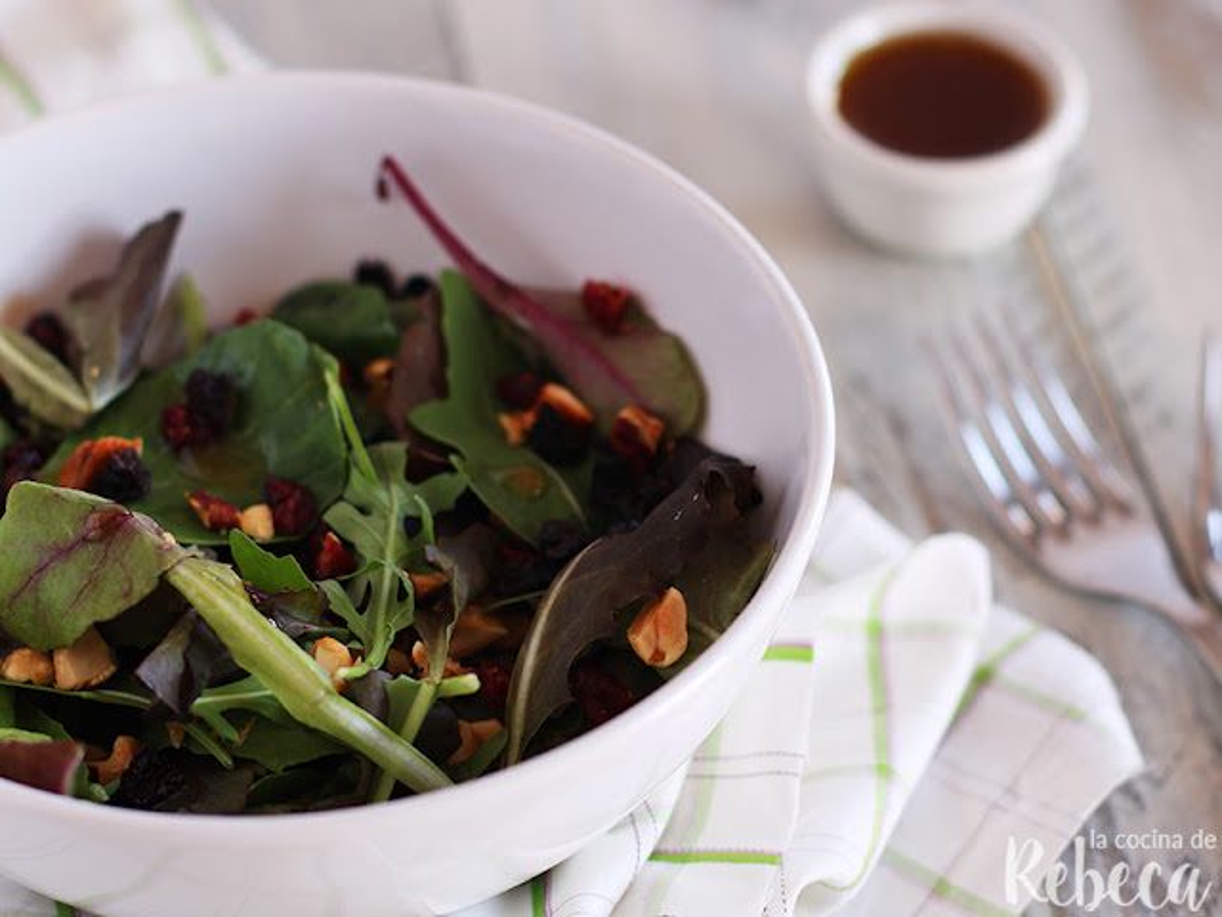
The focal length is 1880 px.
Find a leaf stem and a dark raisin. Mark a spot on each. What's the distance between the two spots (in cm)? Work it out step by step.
Leaf stem: pixel (294, 675), depth ≈ 29.6 cm
Dark raisin: pixel (149, 780), depth ≈ 30.8 cm
Difference in the image plane ≈ 3.2 cm
Depth difference = 30.8 − 29.6 = 1.2 cm
Distance = √(difference in the image plane² + depth difference²) = √(3.2² + 1.2²) = 3.4 cm
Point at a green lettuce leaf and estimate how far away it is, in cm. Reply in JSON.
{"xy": [621, 585], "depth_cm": 32.3}
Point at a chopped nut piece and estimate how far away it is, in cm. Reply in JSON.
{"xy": [661, 629], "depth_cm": 32.2}
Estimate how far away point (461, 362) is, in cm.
37.5
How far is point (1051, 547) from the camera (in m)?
0.426
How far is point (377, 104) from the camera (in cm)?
39.2
